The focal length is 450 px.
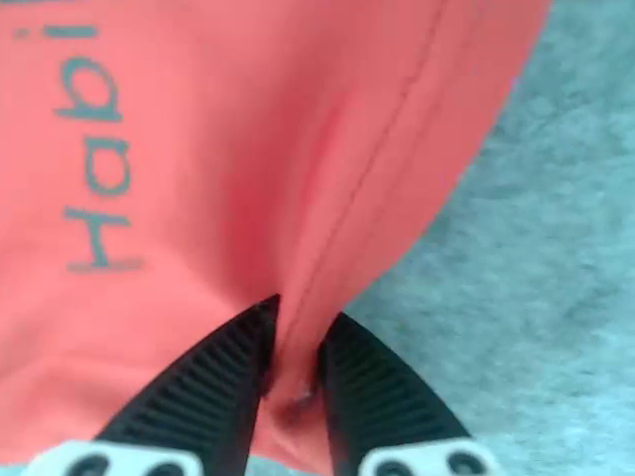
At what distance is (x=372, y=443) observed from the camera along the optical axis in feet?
0.267

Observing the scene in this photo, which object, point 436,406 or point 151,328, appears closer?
point 436,406

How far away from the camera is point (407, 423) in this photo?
85mm

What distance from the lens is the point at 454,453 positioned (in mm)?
74

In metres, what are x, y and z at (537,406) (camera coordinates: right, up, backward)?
(0.072, -0.055, -0.147)

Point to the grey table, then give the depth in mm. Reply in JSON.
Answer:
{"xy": [538, 248], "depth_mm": 116}

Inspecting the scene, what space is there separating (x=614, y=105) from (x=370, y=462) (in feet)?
0.291

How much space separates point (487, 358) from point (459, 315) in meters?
0.019

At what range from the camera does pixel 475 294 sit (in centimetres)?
12.6

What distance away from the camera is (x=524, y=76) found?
0.307 ft

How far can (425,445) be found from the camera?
7.7 centimetres

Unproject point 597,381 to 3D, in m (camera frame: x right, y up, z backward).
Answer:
(0.087, -0.045, -0.140)

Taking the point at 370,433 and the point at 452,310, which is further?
the point at 452,310

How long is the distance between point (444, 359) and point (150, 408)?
88mm

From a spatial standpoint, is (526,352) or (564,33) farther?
(526,352)

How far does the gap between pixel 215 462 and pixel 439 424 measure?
0.134 feet

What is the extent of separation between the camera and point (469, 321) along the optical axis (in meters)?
0.131

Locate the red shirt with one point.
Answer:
(197, 147)

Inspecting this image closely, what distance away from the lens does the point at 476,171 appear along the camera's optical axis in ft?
0.346
